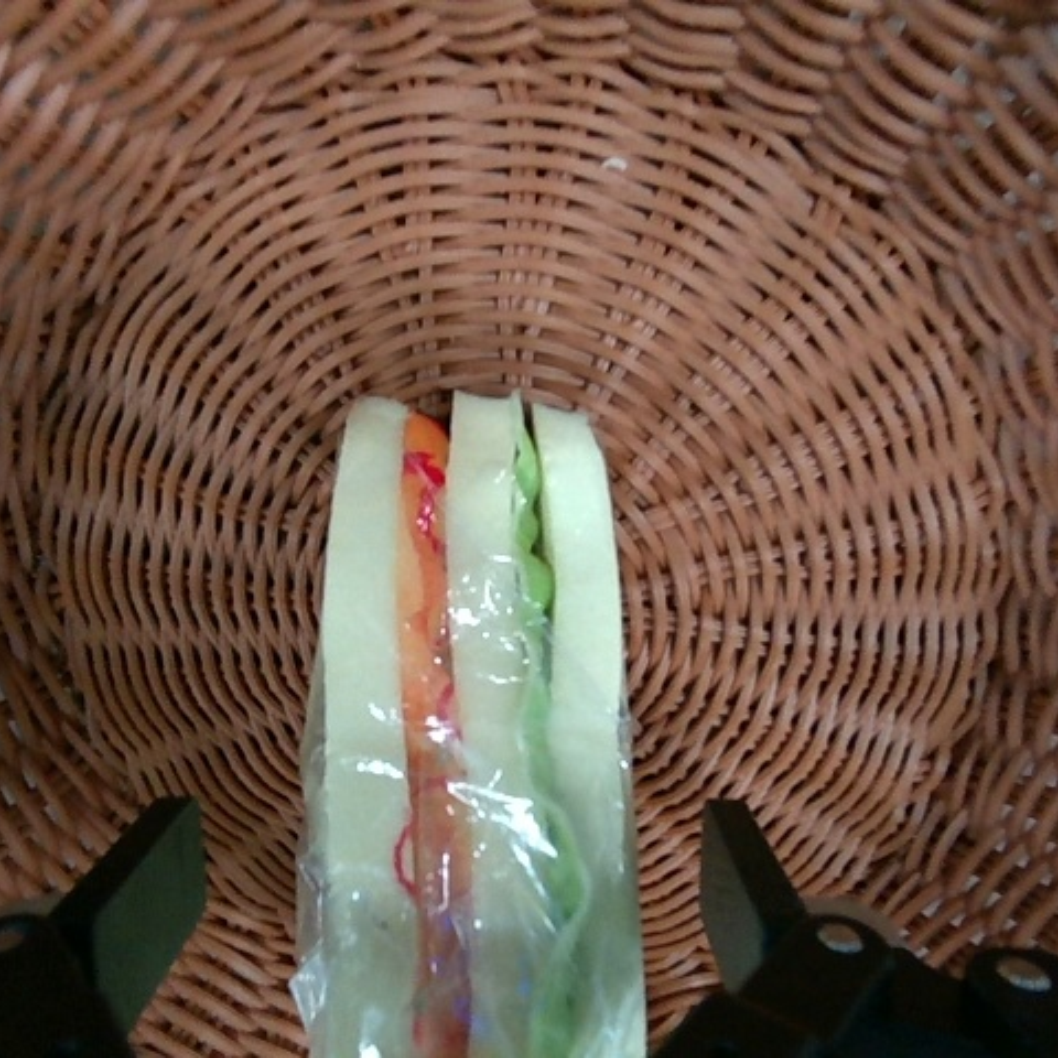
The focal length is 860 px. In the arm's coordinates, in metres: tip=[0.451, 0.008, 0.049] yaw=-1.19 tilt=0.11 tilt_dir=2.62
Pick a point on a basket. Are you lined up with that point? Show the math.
Basket: pixel (860, 265)
Going straight down, the gripper lands at: (458, 814)
Error right in the image ≈ 0.078 m
Error up in the image ≈ 0.101 m
Image right, in the arm's axes = (cos(yaw), sin(yaw)) = (cos(-1.19), sin(-1.19)) = (0.372, -0.928)
Image up, in the arm's axes = (-sin(yaw), cos(yaw)) = (0.928, 0.372)
Move = error right × image right + error up × image up = 0.078 × (0.372, -0.928) + 0.101 × (0.928, 0.372) = (0.123, -0.035) m
Target = tip + move = (0.451, 0.008) + (0.123, -0.035) = (0.574, -0.027) m
Distance to move = √(0.123² + (-0.035)²) = 0.128 m
Lined up (within 0.02 m)? 0.128 ≥ 0.02, so no
